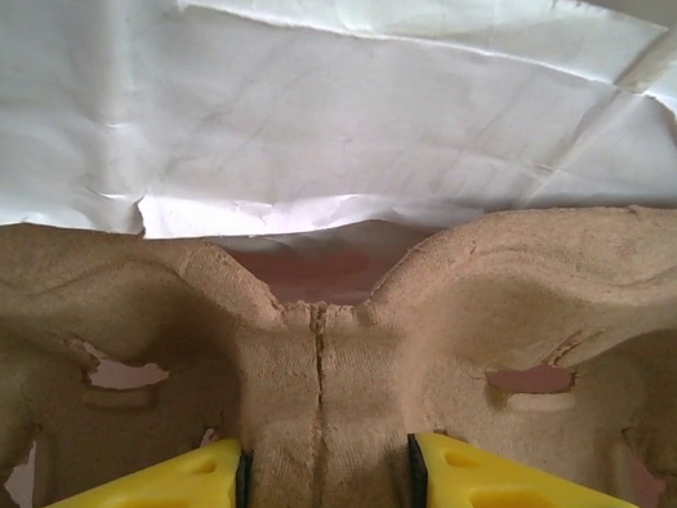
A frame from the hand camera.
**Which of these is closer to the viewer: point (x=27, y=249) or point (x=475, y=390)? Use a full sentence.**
Depth-wise, of point (x=27, y=249) and point (x=475, y=390), the nearer is point (x=27, y=249).

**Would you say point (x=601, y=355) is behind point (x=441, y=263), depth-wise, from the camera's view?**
Yes

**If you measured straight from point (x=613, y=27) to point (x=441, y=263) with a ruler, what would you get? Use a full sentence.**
Point (x=441, y=263) lies at a distance from point (x=613, y=27) of about 4.3 centimetres.

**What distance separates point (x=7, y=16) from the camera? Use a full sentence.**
The scene depth at point (x=7, y=16) is 6.4 centimetres.

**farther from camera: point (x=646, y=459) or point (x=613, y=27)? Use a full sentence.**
Between point (x=646, y=459) and point (x=613, y=27), the one lying at greater depth is point (x=646, y=459).

